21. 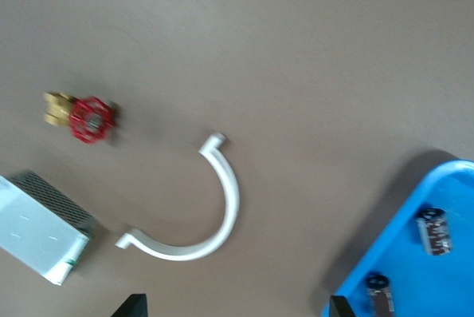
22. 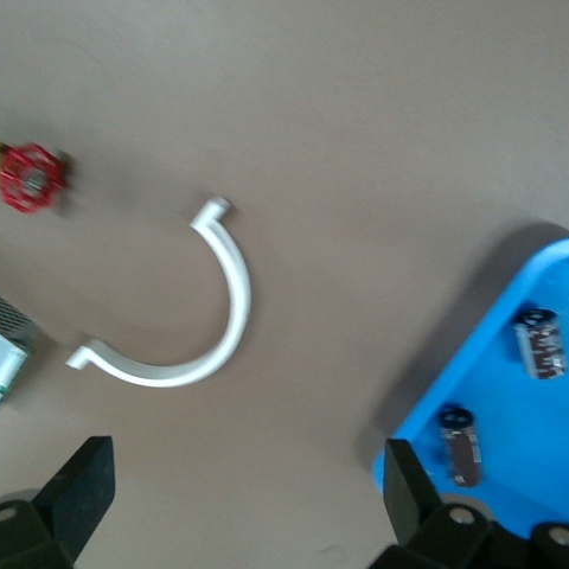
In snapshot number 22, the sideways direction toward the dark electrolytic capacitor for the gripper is right.
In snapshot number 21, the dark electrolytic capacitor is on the right.
